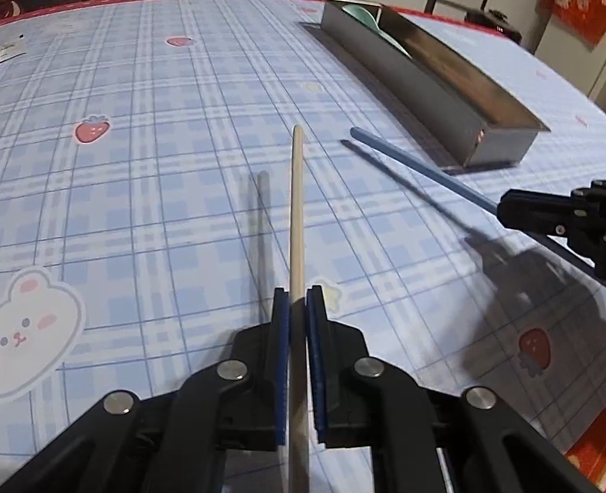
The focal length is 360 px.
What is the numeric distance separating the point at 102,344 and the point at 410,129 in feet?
0.818

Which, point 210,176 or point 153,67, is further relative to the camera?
point 153,67

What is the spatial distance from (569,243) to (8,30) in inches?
24.03

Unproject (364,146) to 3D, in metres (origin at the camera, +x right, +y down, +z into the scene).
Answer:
(0.041, -0.067, 0.234)

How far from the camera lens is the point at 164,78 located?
0.815 ft

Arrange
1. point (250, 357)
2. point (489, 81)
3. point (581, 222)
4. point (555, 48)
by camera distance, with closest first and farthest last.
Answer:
point (250, 357), point (581, 222), point (489, 81), point (555, 48)

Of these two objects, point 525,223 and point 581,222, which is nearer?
point 581,222

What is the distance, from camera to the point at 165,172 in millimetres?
186

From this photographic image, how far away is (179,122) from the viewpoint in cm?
21.5

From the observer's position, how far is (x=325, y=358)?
0.279 feet

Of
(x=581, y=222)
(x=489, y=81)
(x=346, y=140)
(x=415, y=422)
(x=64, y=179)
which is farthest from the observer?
(x=489, y=81)

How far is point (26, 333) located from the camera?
0.115 metres

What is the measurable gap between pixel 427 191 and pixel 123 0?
487 millimetres

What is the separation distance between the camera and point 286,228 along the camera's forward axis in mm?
178

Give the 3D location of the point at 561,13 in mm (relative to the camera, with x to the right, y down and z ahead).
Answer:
(1404, -1184, 1245)

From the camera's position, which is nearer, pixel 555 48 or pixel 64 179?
pixel 64 179

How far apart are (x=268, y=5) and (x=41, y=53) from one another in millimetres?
308

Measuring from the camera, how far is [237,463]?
4.26 inches

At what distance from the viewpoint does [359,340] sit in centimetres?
9.6

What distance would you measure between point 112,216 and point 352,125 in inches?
6.85

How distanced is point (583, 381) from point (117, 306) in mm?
239

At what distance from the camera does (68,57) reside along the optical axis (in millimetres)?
255

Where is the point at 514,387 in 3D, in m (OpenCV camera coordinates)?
(0.101, 0.070, 0.142)
